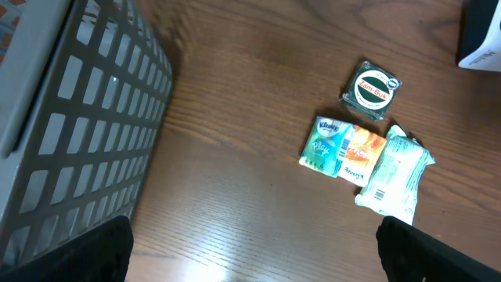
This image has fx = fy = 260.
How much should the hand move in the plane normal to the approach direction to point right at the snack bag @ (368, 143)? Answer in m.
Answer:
0.161m right, 0.085m down.
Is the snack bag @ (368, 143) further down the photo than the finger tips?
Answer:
No.
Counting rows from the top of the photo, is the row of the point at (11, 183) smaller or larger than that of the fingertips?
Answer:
Smaller.
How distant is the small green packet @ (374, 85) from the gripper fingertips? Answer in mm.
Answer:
334mm.
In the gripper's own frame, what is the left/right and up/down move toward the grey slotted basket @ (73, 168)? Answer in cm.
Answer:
13.2cm left, 2.9cm down.
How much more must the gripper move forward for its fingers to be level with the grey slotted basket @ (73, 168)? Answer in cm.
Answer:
8.9cm.
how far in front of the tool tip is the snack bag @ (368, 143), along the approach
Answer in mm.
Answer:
243mm.
